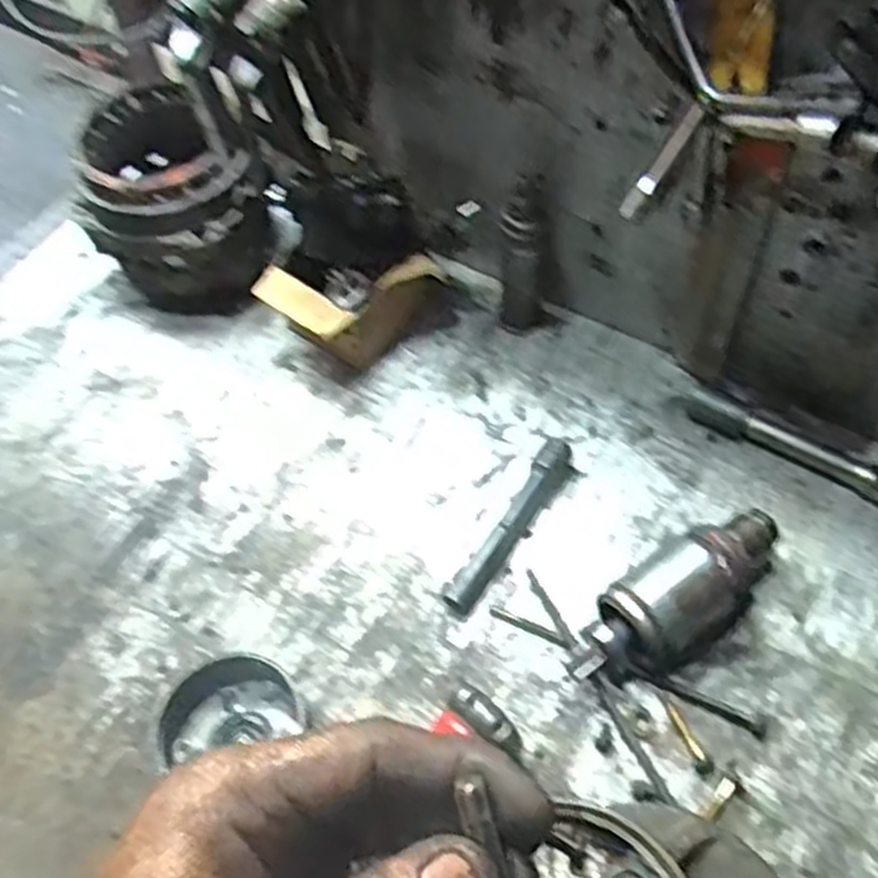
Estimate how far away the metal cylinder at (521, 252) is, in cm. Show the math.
Opposite edges: (523, 174), (520, 332)
Physical size ≈ 10.7 cm
Size in pixels = sqrt((523 - 520)^2 + (332 - 174)^2) = 158 px
Focal length ≈ 910 px
Distance = focal length * physical size / size in pixels = 910 * 10.7 / 158 = 61.6 cm
